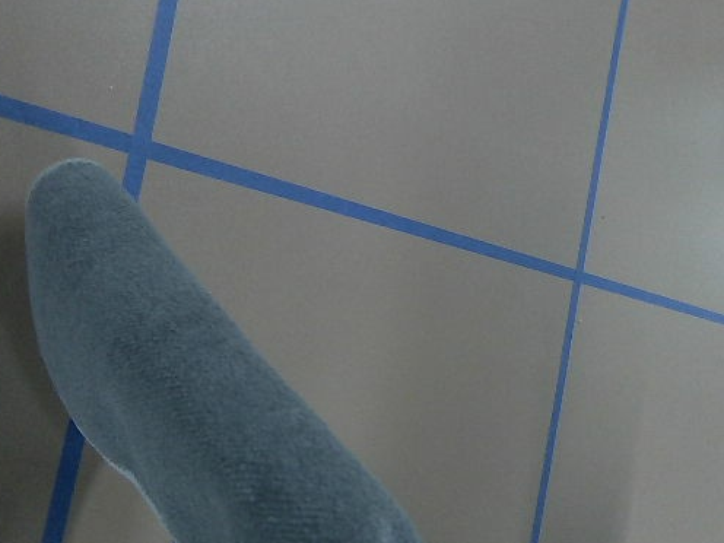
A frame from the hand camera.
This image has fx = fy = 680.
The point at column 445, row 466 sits 51.1 cm from the camera.
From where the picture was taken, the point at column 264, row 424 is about 19.7 cm away.
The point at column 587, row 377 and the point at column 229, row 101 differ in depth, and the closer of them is the point at column 229, row 101.
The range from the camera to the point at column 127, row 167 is 34.9 cm.
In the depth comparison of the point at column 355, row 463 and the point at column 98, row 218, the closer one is the point at column 355, row 463.
